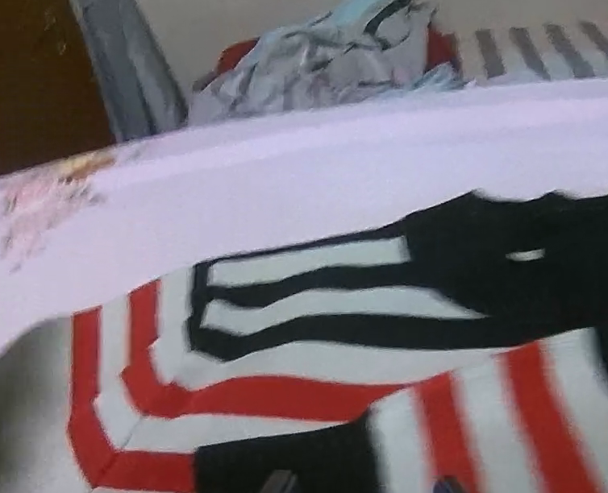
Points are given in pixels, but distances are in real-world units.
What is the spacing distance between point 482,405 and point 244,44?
1632 mm

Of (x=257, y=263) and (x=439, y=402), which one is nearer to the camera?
(x=439, y=402)

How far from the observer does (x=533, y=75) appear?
1.264 meters

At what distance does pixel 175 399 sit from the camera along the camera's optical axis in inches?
10.53

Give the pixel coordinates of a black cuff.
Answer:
(292,467)

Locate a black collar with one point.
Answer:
[541,258]

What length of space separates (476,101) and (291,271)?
9.21 inches

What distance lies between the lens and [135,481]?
23.3 cm

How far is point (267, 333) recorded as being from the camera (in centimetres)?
28.7

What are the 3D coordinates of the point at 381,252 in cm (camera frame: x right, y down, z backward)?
(4.1, 0.3, -31.4)

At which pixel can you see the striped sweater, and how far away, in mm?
(541, 362), 211 mm

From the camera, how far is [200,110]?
130.8 centimetres

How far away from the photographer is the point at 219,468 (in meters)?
0.220

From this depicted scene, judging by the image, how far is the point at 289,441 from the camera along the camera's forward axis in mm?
221

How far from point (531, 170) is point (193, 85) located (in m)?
1.745

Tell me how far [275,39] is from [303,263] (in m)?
1.102

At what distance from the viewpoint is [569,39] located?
143.4 cm

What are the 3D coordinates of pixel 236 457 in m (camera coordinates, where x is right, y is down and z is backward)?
(-0.027, 0.081, -0.222)

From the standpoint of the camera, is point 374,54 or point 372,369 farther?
point 374,54

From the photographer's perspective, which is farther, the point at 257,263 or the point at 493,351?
the point at 257,263
